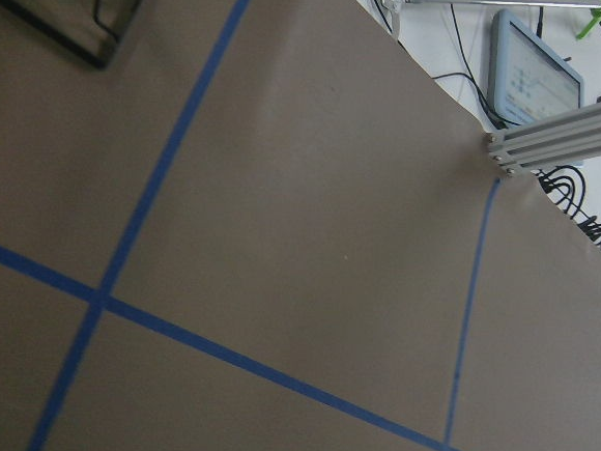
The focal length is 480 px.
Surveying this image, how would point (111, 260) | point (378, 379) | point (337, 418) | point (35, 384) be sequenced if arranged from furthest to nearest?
point (378, 379), point (337, 418), point (111, 260), point (35, 384)

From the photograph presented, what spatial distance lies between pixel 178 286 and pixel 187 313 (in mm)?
23

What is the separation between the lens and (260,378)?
411 millimetres

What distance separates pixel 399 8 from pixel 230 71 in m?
0.438

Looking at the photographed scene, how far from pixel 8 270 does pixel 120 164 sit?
0.351ft

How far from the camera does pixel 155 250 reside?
1.216ft

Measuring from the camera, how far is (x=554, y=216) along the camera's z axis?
73.8cm

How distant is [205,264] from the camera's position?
39.4cm

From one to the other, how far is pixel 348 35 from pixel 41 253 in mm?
375

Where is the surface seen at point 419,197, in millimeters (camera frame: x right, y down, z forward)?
(137, -32, 558)

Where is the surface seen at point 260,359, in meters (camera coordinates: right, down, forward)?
(-0.034, 0.115, 0.414)

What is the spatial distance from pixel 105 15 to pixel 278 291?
26.4cm

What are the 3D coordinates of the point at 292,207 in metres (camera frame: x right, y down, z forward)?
(-0.007, -0.017, 0.452)

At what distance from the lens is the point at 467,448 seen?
0.554 meters

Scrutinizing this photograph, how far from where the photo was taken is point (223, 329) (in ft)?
1.300

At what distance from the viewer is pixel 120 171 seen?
0.362 m

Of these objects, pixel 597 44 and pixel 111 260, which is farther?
pixel 597 44

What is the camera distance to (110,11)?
1.207ft

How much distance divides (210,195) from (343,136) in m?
0.167

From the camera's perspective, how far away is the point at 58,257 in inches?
13.00

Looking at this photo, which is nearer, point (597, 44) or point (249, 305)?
point (249, 305)

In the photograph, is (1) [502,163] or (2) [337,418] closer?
(2) [337,418]

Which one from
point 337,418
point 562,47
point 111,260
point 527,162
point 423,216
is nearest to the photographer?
point 111,260
